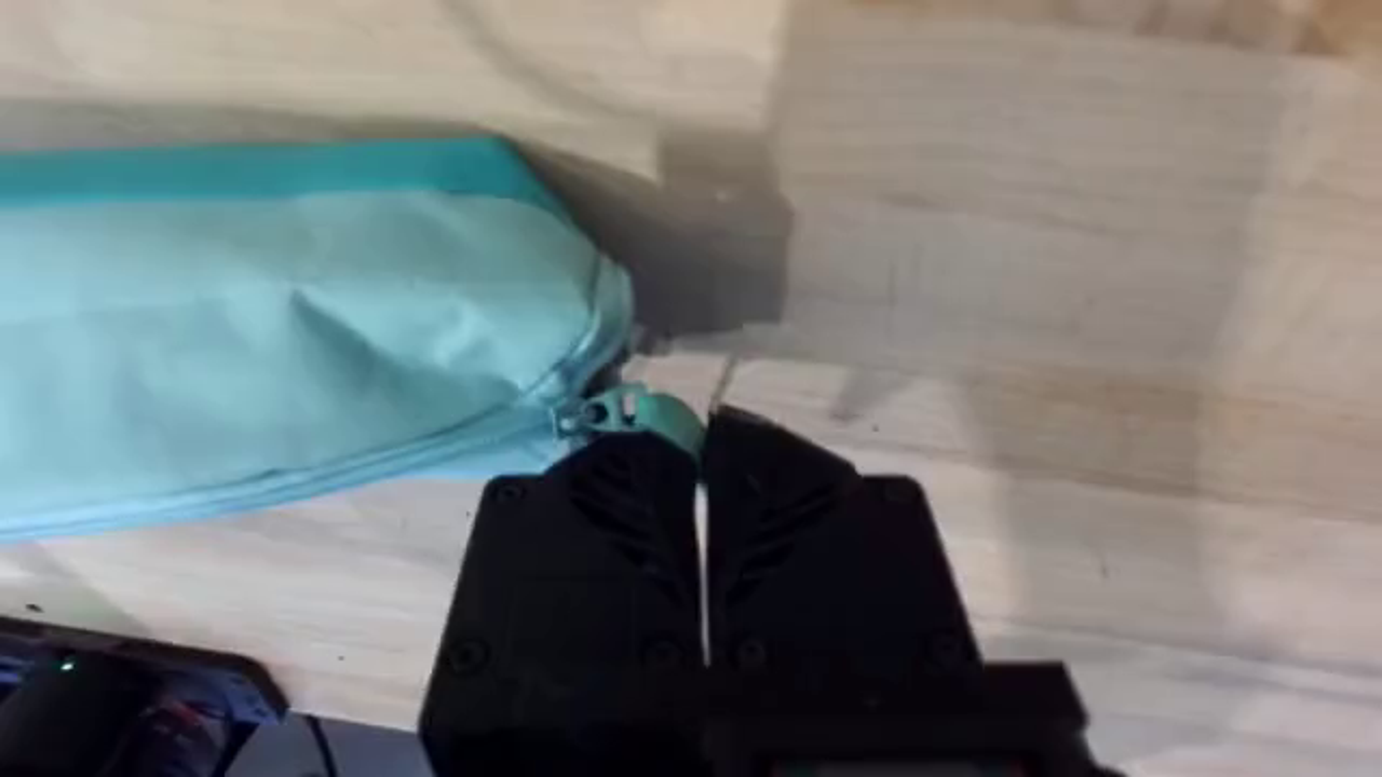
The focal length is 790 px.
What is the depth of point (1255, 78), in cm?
16.0
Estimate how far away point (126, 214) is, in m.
0.17
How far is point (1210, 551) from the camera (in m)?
0.26
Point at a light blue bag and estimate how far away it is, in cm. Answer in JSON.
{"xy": [314, 320], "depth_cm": 15.9}
